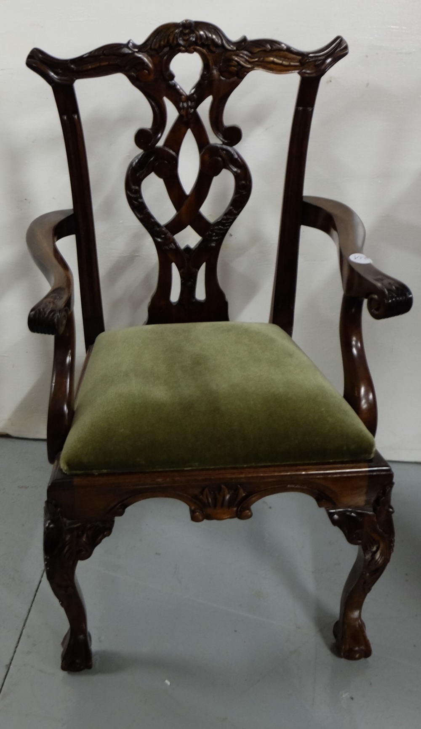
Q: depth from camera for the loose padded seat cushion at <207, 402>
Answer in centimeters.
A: approx. 138.9 centimeters
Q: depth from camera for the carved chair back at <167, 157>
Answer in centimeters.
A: approx. 166.9 centimeters
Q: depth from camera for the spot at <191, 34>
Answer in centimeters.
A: approx. 158.7 centimeters
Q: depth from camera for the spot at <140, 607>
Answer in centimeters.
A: approx. 170.7 centimeters
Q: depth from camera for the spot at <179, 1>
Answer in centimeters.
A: approx. 179.6 centimeters
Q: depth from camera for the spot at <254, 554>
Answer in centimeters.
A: approx. 185.3 centimeters
